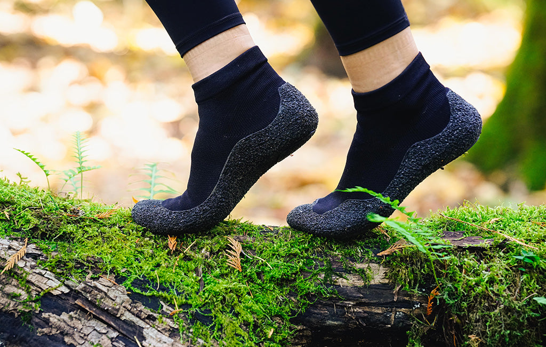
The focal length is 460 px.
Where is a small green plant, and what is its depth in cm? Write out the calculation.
Location: (409, 228)
Opposite edges: (355, 187), (446, 258)
Size in pixels = √((446 - 355)² + (258 - 187)²) = 115 px
True size ≈ 11.1 cm
Depth = focal length · true size / size in pixels = 460 · 11.1 / 115 = 44.4 cm
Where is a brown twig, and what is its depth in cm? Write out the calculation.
Location: (492, 231)
Opposite edges: (439, 213), (537, 248)
Size in pixels = √((537 - 439)² + (248 - 213)²) = 104 px
True size ≈ 10.5 cm
Depth = focal length · true size / size in pixels = 460 · 10.5 / 104 = 46.4 cm
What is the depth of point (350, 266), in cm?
48.6
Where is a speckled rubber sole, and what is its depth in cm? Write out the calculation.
Location: (403, 179)
Opposite edges: (314, 234), (480, 118)
Size in pixels = √((480 - 314)² + (234 - 118)²) = 203 px
True size ≈ 22.1 cm
Depth = focal length · true size / size in pixels = 460 · 22.1 / 203 = 50.1 cm
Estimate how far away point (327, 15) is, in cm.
46.7
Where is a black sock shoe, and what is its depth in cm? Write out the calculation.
Location: (227, 119)
Opposite edges: (179, 210), (262, 54)
Size in pixels = √((262 - 179)² + (210 - 54)²) = 177 px
True size ≈ 19.4 cm
Depth = focal length · true size / size in pixels = 460 · 19.4 / 177 = 50.4 cm
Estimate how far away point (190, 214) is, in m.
0.51
